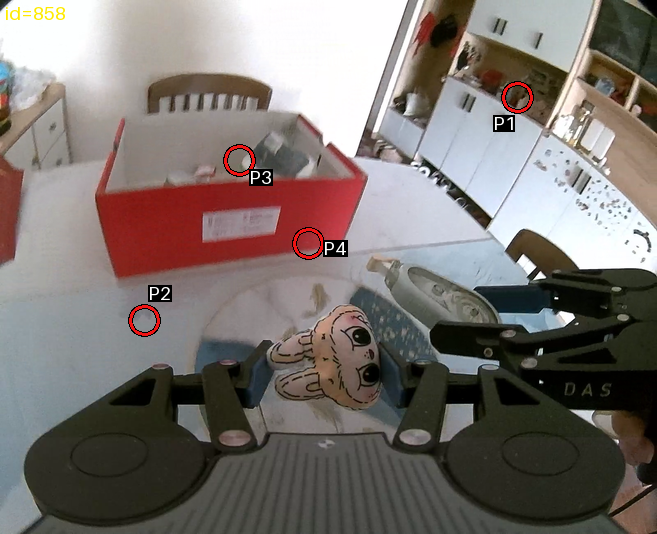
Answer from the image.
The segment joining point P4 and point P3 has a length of 8 inches.
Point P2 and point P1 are 106 inches apart.
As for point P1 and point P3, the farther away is point P1.
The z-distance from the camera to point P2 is 10 inches.
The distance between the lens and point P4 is 14 inches.
